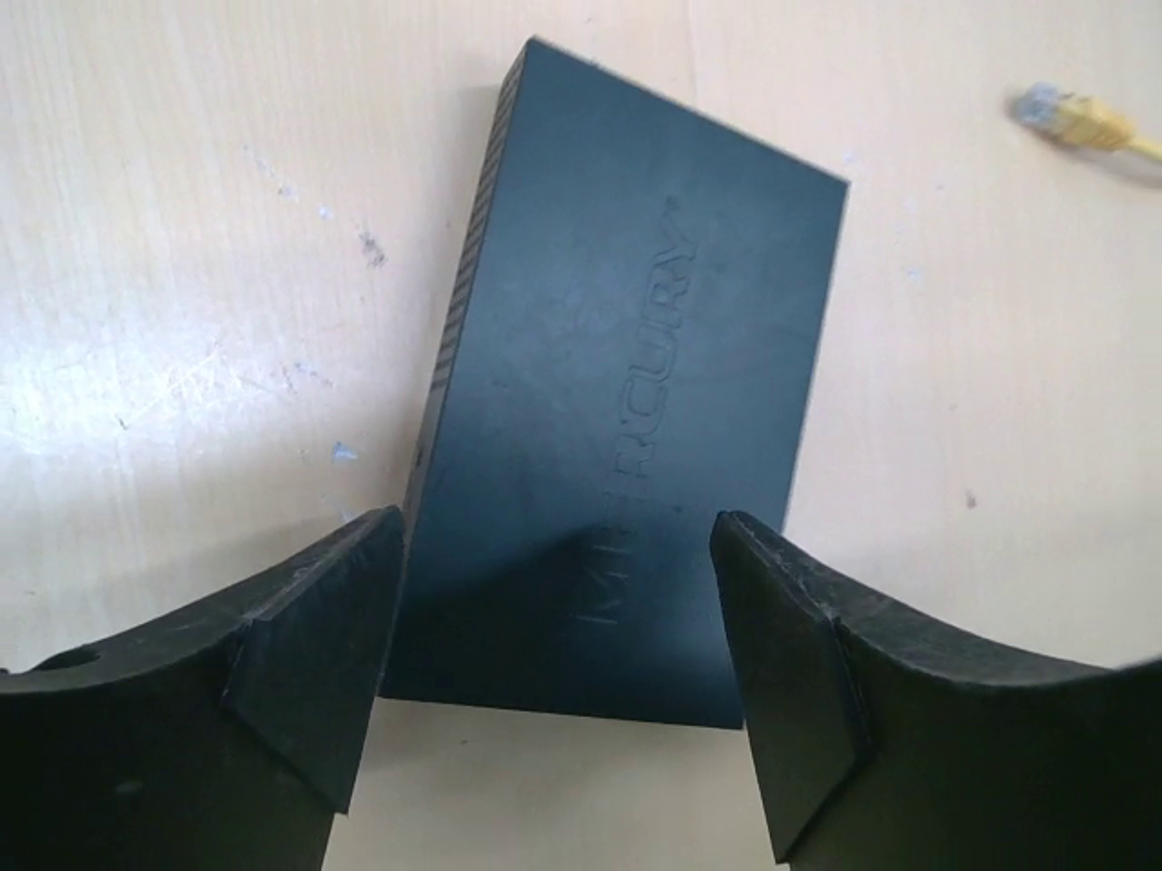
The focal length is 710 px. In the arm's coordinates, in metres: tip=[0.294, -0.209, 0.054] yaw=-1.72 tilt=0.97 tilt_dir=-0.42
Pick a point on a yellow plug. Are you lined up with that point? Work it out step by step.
Yellow plug: pixel (1072, 118)
Where the gripper would land if it went straight down: (529, 516)
Error right in the picture ≈ 0.202 m
Error up in the picture ≈ 0.132 m
Picture right, in the arm's axes = (cos(yaw), sin(yaw)) = (cos(-1.72), sin(-1.72)) = (-0.149, -0.989)
Picture up, in the arm's axes = (-sin(yaw), cos(yaw)) = (0.989, -0.149)
Move = error right × picture right + error up × picture up = 0.202 × (-0.149, -0.989) + 0.132 × (0.989, -0.149) = (0.100, -0.219) m
Goal = tip + move = (0.294, -0.209) + (0.100, -0.219) = (0.394, -0.428) m
Distance to move = √(0.100² + (-0.219)²) = 0.241 m
Lined up (within 0.02 m)? 0.241 ≥ 0.02, so no
